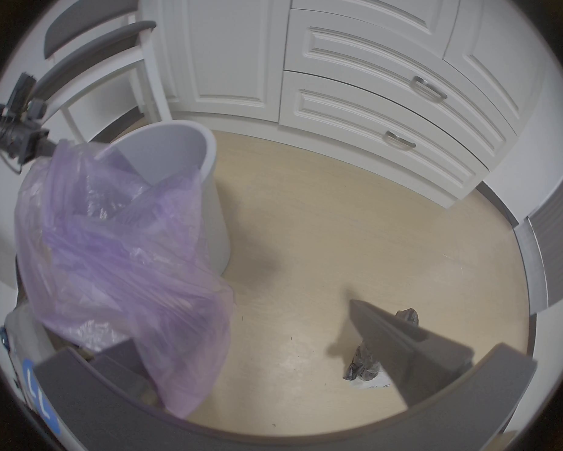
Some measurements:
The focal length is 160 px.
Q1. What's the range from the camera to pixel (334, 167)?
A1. 52.5 centimetres

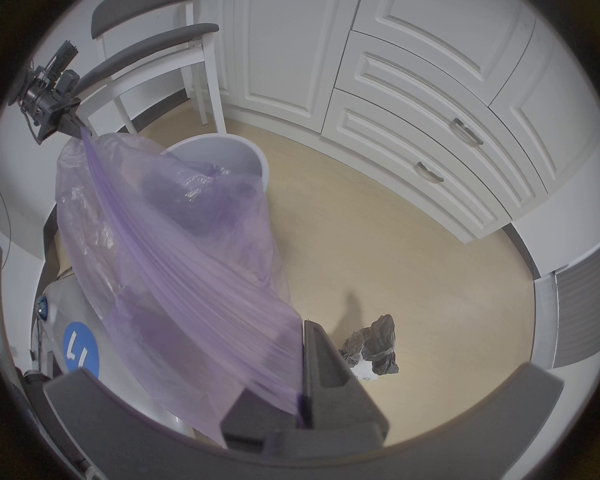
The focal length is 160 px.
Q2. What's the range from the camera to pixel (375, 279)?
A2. 43.2 centimetres

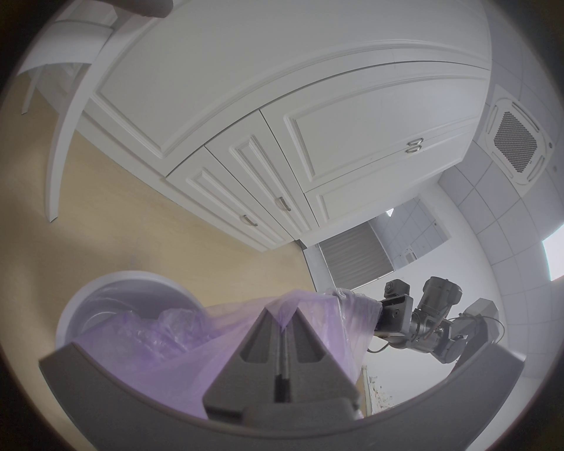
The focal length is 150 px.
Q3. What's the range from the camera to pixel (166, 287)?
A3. 17.6 centimetres

